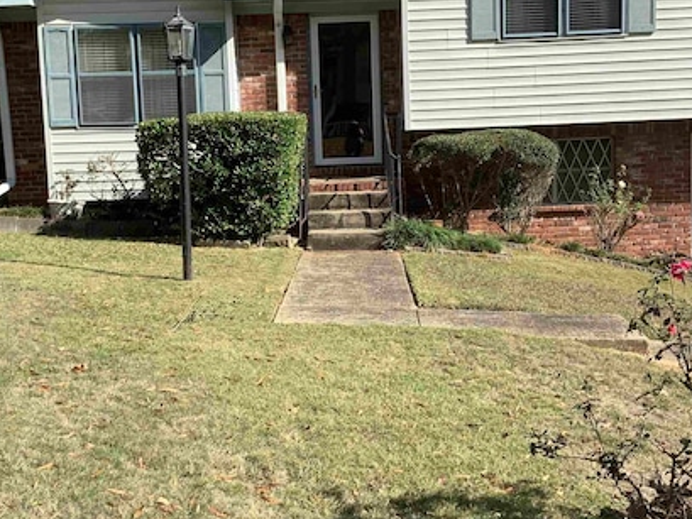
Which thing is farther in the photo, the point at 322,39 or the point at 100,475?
the point at 322,39

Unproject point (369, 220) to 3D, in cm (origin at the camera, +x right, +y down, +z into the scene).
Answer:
(29, -48, 1047)

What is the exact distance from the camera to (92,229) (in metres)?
10.6

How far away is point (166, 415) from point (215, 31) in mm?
8151

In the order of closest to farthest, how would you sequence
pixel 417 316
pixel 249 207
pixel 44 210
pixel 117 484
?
pixel 117 484, pixel 417 316, pixel 249 207, pixel 44 210

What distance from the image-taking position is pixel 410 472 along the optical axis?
157 inches

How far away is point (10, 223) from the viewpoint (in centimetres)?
1070

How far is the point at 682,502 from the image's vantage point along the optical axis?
3.29m

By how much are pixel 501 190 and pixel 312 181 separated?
8.35ft

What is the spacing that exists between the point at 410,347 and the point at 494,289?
90.7 inches

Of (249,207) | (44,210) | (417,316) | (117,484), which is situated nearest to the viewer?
(117,484)

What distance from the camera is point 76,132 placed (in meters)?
11.7

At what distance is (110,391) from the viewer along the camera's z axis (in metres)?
4.80

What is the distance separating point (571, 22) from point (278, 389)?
8.05 metres

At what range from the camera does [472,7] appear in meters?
11.0

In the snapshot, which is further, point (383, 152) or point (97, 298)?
point (383, 152)

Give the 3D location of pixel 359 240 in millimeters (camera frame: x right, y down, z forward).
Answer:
(159, -223, 10093)

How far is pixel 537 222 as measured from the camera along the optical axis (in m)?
12.0

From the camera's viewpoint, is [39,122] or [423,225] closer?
[423,225]

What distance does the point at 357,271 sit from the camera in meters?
8.67

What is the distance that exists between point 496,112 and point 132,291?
6.07 meters

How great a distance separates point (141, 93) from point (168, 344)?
6.77m

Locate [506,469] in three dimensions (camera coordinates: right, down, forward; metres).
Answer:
(0.75, 0.98, 4.04)
